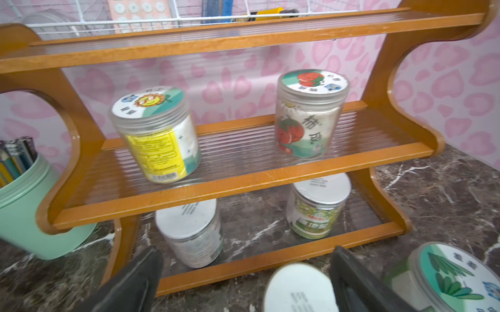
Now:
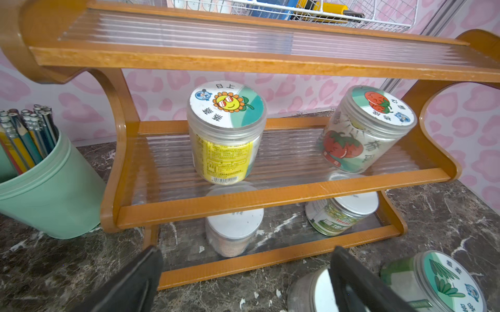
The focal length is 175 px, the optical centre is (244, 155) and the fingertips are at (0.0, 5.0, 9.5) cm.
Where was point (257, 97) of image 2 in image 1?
[180, 93]
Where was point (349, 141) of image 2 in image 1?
[289, 122]
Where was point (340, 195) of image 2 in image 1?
[291, 182]
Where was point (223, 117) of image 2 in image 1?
[137, 111]
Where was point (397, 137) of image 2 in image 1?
[331, 107]
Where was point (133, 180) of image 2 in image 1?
[87, 188]
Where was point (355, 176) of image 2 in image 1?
[310, 161]
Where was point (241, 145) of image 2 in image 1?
[157, 134]
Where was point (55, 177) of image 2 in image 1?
[32, 192]
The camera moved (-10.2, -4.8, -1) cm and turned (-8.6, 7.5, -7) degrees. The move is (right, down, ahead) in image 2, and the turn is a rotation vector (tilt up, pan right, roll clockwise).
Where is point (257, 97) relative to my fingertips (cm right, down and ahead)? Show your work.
Match in image 1: (180, 93)
Lens distortion: small
Without the rotation = (180, 93) rotated by (8.6, -7.5, 7) degrees = (158, 47)
Parallax in x = 158 - 257 = -99 px
Pixels from centre = 158 - 244 = -86 px
Depth = (focal length · move right - pixels from centre · move ahead) / parallax = (175 · (-10.2) - (-86) · (-1)) / (-99) = (-1785 - 86) / (-99) = -1871 / (-99) = 18.9 cm
Right of the camera ≈ 1.4 cm
Down from the camera ≈ -5.9 cm
From the fingertips = (right, down, depth) - fingertips = (1.4, -5.9, 18.9) - (0.0, 5.0, 9.5) = (1.4, -10.9, 9.4) cm
If I closed now, would that point be between the fingertips? no
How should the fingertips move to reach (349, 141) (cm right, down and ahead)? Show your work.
Match in image 1: (289, 122)
Lens distortion: small
Without the rotation = (289, 122) rotated by (8.6, -7.5, 7) degrees = (272, 100)
Parallax in x = 272 - 349 = -77 px
Pixels from centre = 272 - 244 = 28 px
Depth = (focal length · move right - pixels from centre · move ahead) / parallax = (175 · (-10.2) - 28 · (-1)) / (-77) = (-1785 - (-28)) / (-77) = -1757 / (-77) = 22.8 cm
Right of the camera = (x - centre x) · depth / focal length = (349 - 244) · 22.8 / 175 = 13.7 cm
Down from the camera = (y - centre y) · depth / focal length = (141 - 155) · 22.8 / 175 = -1.8 cm
From the fingertips = (right, down, depth) - fingertips = (13.7, -1.8, 22.8) - (0.0, 5.0, 9.5) = (13.7, -6.8, 13.3) cm
If I closed now, would that point be between the fingertips? no
